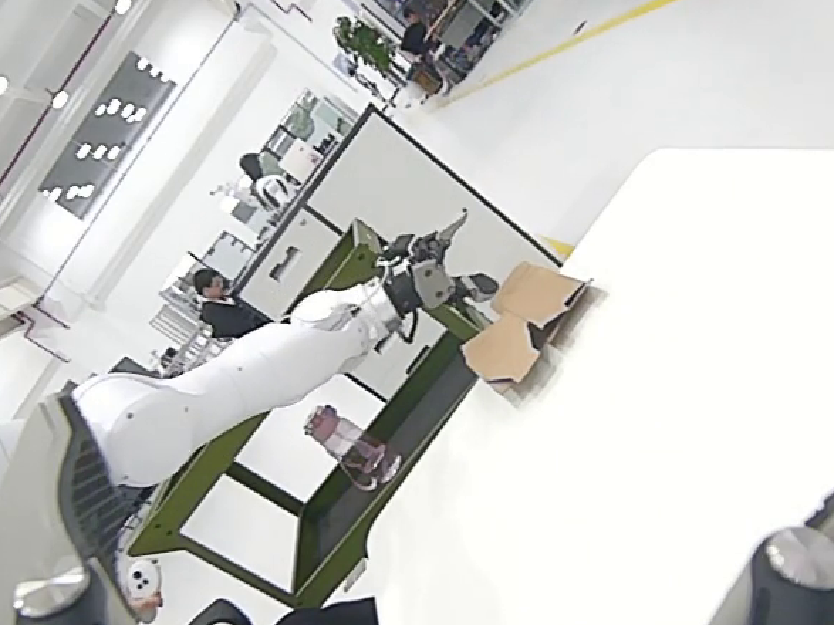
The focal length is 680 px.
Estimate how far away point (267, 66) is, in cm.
634.0
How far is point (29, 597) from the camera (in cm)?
7.6
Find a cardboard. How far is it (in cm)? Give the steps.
Location: (533, 296)
Endpoints: (481, 378), (555, 270)
Size in pixels = √((555 − 481)² + (378 − 270)²) = 131 px
Physical size ≈ 14.6 cm
Distance from the camera = focal length × physical size ÷ size in pixels = 680 × 14.6 ÷ 131 = 75.8 cm
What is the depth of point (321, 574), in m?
1.238
